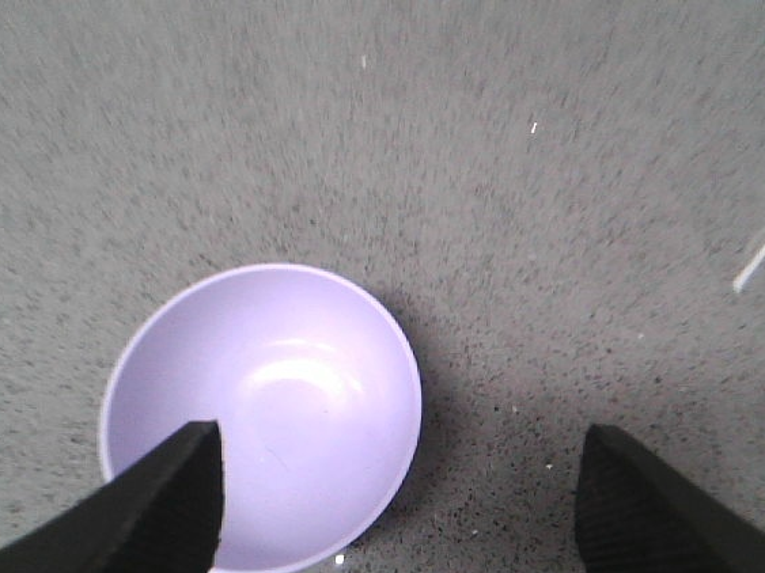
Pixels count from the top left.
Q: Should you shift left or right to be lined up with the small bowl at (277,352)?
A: left
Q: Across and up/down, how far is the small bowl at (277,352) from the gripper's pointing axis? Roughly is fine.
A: 6 centimeters to the left / 7 centimeters down
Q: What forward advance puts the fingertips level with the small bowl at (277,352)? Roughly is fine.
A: 20 centimeters
